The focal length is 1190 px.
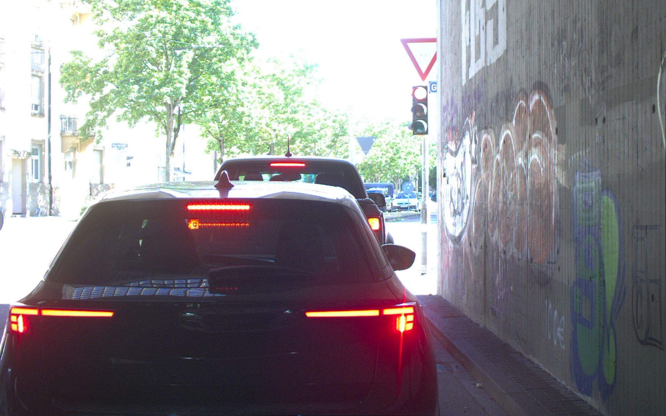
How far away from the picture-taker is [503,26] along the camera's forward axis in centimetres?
1142

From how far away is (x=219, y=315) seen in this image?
431cm

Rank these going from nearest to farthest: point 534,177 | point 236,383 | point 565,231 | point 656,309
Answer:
point 236,383, point 656,309, point 565,231, point 534,177

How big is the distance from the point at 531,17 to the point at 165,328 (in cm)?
640

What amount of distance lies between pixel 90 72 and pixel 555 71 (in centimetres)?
4932

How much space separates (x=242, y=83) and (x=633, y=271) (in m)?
50.6

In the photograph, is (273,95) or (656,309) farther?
(273,95)

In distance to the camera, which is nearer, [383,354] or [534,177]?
[383,354]

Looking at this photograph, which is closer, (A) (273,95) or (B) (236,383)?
(B) (236,383)

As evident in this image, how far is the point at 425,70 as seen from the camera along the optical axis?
19.6 meters

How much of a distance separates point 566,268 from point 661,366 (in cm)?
235

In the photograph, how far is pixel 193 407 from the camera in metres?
4.27

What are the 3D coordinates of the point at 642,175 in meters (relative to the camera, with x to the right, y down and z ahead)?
(1.75, -0.16, 6.68)

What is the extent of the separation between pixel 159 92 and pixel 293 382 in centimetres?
5087

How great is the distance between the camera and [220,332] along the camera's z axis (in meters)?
4.28

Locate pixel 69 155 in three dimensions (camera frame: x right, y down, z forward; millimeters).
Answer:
(-13515, -2460, 61394)

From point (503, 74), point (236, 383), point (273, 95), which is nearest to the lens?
point (236, 383)

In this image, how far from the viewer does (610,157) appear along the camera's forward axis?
7364 mm

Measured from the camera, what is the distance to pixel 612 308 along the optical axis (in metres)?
7.34

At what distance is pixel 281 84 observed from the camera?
220 ft

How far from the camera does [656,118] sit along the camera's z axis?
21.0ft

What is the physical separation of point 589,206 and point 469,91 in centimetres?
599

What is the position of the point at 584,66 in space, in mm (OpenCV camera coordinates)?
(1718, -923, 8052)
